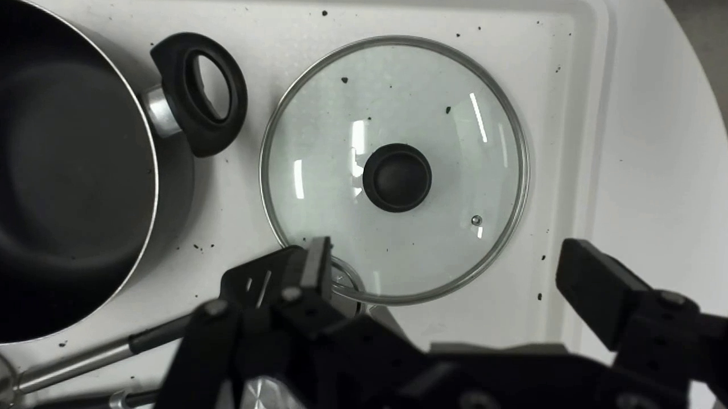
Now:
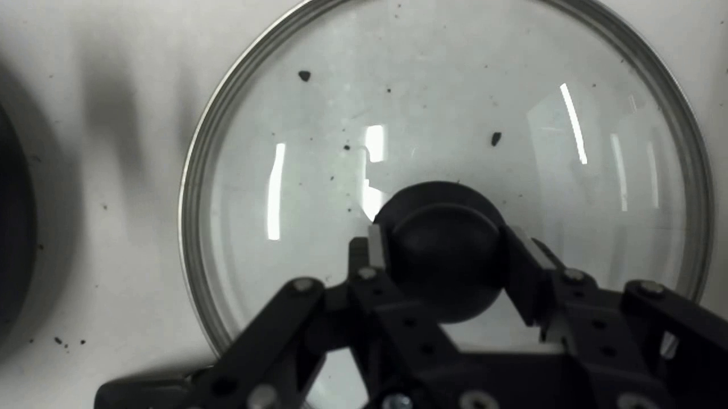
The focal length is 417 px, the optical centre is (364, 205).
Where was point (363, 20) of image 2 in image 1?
[376, 50]
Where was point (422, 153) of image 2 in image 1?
[410, 120]
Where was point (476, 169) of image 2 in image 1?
[439, 127]
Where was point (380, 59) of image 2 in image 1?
[385, 70]
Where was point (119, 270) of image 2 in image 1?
[236, 198]
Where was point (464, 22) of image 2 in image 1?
[428, 50]
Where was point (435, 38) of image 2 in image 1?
[414, 59]
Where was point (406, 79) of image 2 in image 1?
[400, 81]
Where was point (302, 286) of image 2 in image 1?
on the gripper
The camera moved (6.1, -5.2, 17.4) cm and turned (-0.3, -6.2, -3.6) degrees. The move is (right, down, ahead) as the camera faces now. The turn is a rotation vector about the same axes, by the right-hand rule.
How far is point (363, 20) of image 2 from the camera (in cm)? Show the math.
In image 1: (376, 50)
Lens distortion: small
With the camera's turn undone = (376, 50) rotated by (0.3, 6.2, 3.6) degrees = (431, 48)
Parallax in x = 431 − 363 = 68 px
Pixels from centre = 431 − 364 = 67 px
Depth = (focal length × move right − pixels from centre × move ahead) / parallax = (417 × 6.1 − 67 × 17.4) / 68 = (2543.7 − 1165.8) / 68 = 1377.9 / 68 = 20.3 cm
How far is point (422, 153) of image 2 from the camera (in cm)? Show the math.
In image 1: (410, 120)
Lens distortion: small
With the camera's turn undone = (410, 120) rotated by (0.3, 6.2, 3.6) degrees = (462, 121)
Parallax in x = 462 − 422 = 40 px
Pixels from centre = 462 − 364 = 98 px
Depth = (focal length × move right − pixels from centre × move ahead) / parallax = (417 × 6.1 − 98 × 17.4) / 40 = (2543.7 − 1705.2) / 40 = 838.5 / 40 = 21.0 cm
